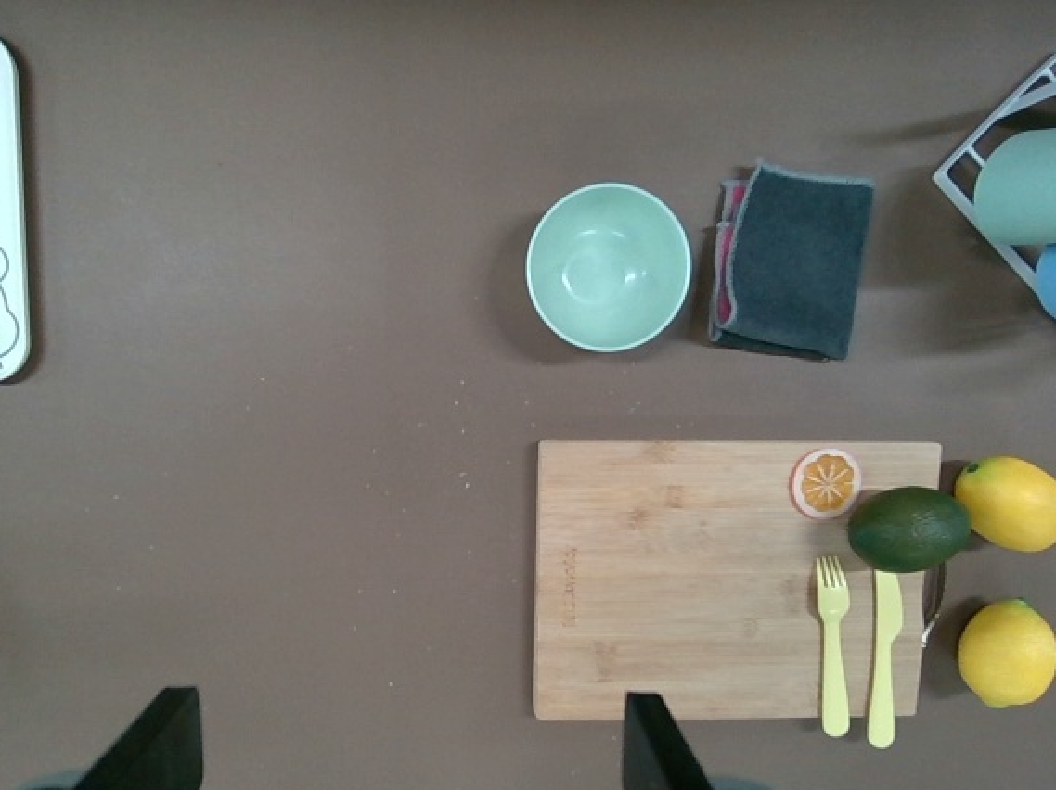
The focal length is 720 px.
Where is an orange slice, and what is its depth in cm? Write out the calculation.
Pixel: (826, 477)
Endpoints: (791, 484), (860, 484)
Apparent span = 860 - 791 = 69 px
Physical span ~ 5.6 cm
Depth = focal length * physical span / apparent span = 720 * 5.6 / 69 = 58.4 cm
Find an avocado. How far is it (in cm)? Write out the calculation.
Pixel: (914, 527)
Endpoints: (909, 486), (909, 572)
Apparent span = 572 - 486 = 86 px
Physical span ~ 6.5 cm
Depth = focal length * physical span / apparent span = 720 * 6.5 / 86 = 54.4 cm
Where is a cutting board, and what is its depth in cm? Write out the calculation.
Pixel: (678, 551)
Endpoints: (737, 442), (737, 716)
Apparent span = 716 - 442 = 274 px
Physical span ~ 23.5 cm
Depth = focal length * physical span / apparent span = 720 * 23.5 / 274 = 61.8 cm
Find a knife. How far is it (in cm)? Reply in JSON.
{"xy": [889, 601], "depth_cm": 59.2}
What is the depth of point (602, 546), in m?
0.585
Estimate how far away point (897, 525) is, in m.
0.533
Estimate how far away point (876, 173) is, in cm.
56.5
